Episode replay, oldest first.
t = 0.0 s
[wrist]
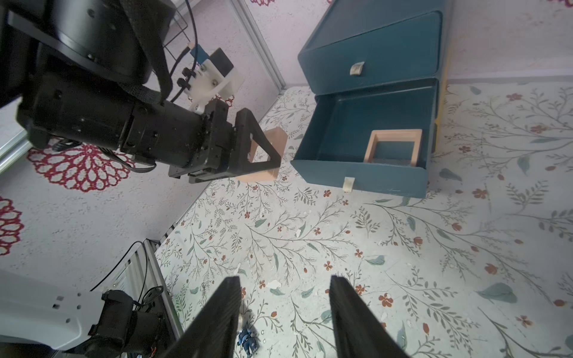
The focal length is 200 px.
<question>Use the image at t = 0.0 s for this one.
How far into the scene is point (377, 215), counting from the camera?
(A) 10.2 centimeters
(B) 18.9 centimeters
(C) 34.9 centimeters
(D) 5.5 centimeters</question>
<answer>C</answer>
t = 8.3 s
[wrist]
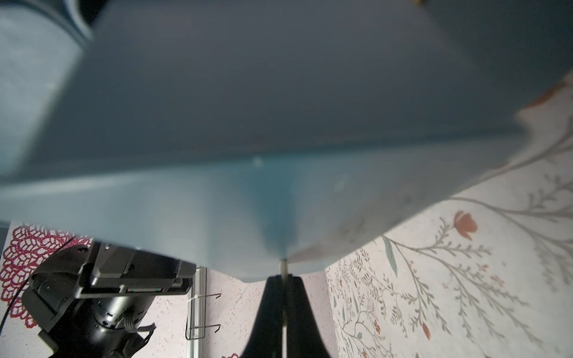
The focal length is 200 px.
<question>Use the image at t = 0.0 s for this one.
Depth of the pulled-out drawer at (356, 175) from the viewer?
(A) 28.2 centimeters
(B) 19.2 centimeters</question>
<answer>A</answer>
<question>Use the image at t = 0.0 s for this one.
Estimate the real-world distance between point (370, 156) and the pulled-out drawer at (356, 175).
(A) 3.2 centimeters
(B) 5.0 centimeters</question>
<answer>B</answer>
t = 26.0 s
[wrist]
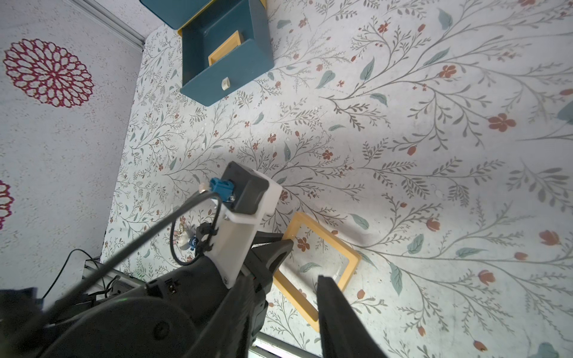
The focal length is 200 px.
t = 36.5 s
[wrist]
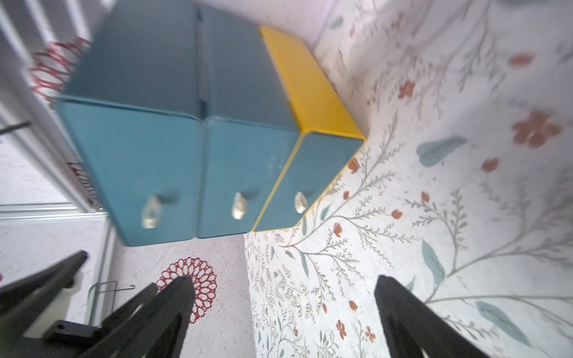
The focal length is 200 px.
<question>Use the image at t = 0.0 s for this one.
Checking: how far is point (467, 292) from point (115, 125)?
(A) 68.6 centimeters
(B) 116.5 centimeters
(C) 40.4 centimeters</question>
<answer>C</answer>
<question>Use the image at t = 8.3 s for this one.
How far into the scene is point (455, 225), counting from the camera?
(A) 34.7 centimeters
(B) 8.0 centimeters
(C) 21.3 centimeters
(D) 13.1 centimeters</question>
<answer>D</answer>
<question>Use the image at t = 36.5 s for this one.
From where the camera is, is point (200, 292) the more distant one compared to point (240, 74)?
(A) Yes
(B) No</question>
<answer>A</answer>
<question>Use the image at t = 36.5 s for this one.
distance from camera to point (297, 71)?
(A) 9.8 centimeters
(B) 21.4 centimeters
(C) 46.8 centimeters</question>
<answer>B</answer>
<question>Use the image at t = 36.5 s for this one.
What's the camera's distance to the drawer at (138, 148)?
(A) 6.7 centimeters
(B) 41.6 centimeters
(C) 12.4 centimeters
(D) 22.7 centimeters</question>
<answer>C</answer>
